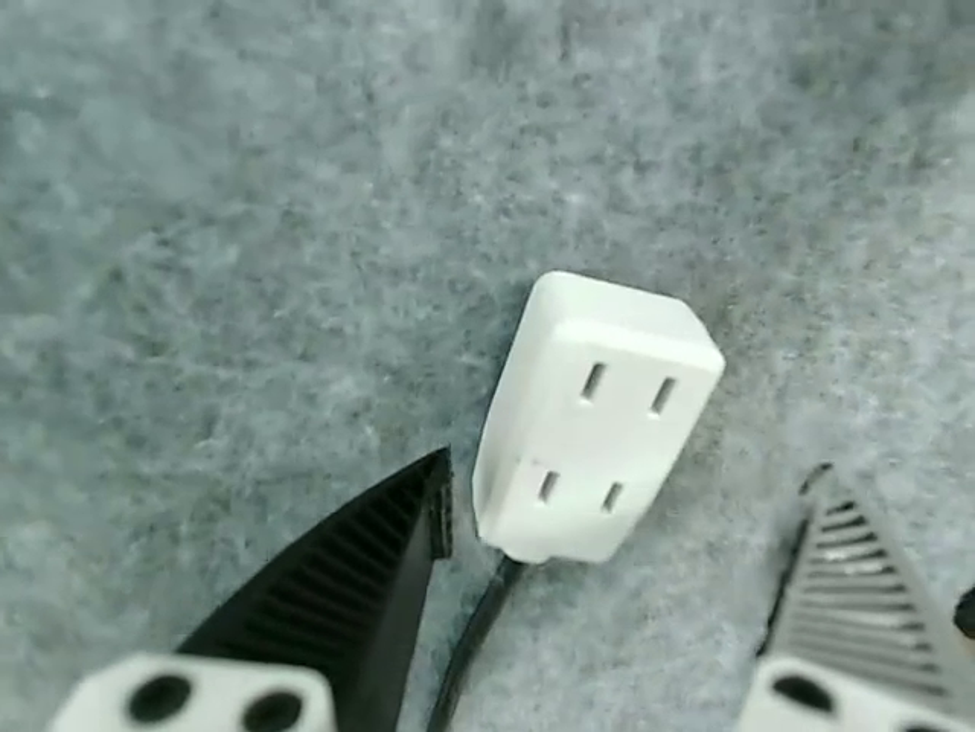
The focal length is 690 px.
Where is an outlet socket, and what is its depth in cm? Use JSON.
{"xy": [594, 412], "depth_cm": 10.8}
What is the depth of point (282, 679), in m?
0.07
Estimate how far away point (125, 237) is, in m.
0.11
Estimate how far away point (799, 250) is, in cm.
12.1
